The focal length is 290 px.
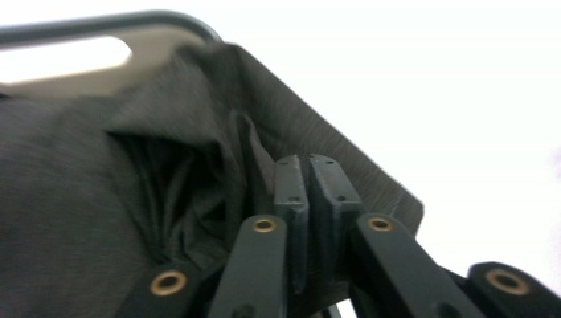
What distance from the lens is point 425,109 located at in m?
0.308

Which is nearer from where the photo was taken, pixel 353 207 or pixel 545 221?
pixel 353 207

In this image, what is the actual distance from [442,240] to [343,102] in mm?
157

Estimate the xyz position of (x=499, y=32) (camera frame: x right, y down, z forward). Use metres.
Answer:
(0.296, -0.172, 0.386)

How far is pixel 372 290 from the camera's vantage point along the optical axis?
0.062m

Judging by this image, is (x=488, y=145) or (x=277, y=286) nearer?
(x=277, y=286)

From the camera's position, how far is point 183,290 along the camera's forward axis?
54mm

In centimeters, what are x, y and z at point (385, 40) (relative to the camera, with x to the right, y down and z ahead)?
(12.4, -14.0, 33.8)

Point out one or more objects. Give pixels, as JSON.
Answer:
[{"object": "cloth", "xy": [80, 184]}]

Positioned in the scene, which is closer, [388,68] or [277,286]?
[277,286]

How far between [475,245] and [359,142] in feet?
0.457

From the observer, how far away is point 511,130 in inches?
12.60

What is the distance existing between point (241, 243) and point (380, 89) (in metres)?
0.285

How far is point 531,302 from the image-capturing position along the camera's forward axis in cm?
4.9

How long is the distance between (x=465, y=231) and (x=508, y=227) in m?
0.049

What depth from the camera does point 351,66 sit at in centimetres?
31.1

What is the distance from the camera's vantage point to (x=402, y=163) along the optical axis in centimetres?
27.6

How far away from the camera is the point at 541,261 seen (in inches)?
10.37
